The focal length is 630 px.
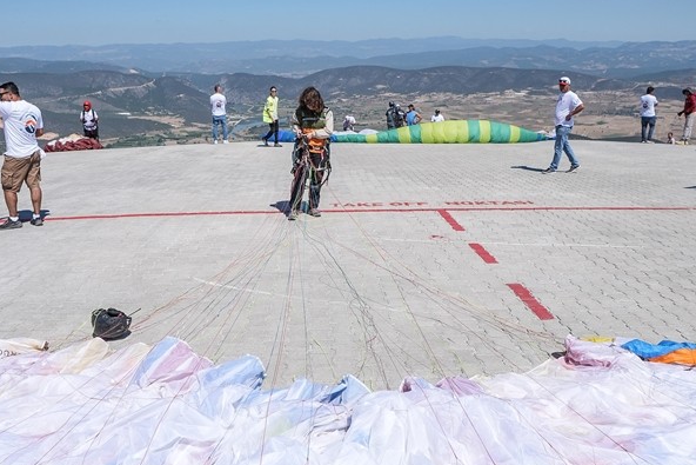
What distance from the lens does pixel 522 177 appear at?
14.1 metres

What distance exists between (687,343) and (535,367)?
156 cm

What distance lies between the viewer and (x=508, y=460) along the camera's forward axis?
326 centimetres

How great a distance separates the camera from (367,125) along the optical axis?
58.4m

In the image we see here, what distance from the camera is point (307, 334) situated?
5717mm

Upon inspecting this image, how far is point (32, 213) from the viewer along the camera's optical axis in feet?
34.1

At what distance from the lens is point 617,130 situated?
5456 cm

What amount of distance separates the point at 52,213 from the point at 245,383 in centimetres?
776

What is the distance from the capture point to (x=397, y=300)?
21.7 ft

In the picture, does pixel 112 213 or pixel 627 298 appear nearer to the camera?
pixel 627 298

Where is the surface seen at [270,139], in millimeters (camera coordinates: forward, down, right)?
(19794, -2862, -2404)

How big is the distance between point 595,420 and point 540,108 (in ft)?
248

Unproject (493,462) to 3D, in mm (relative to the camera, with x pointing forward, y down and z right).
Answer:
(3257, 1210, 764)

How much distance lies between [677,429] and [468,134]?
18.5 m

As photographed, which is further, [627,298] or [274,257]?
[274,257]

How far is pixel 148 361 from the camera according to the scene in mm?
4150

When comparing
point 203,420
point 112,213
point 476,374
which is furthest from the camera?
point 112,213

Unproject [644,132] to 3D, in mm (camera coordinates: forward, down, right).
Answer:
(20488, -3156, 9506)

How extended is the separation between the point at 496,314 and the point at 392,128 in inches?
762

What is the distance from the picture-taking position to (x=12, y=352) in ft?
15.5

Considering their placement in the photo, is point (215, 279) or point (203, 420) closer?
point (203, 420)

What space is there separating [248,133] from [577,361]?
23686 mm

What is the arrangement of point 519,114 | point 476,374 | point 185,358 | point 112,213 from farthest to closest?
point 519,114
point 112,213
point 476,374
point 185,358
